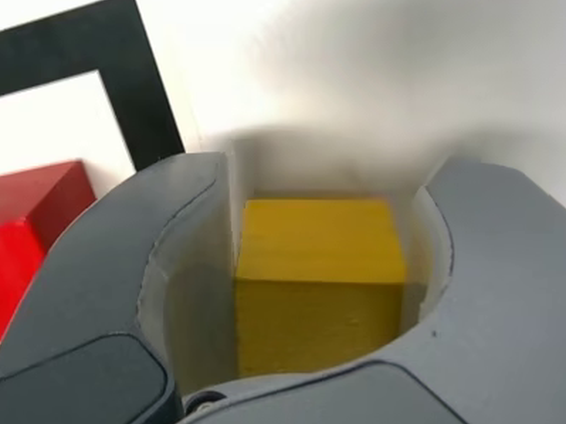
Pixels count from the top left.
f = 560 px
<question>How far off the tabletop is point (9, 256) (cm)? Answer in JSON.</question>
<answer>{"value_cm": 4.1}</answer>
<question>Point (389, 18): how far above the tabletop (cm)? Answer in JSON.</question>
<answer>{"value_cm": 0.0}</answer>
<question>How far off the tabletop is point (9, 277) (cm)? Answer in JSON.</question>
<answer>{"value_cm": 4.1}</answer>
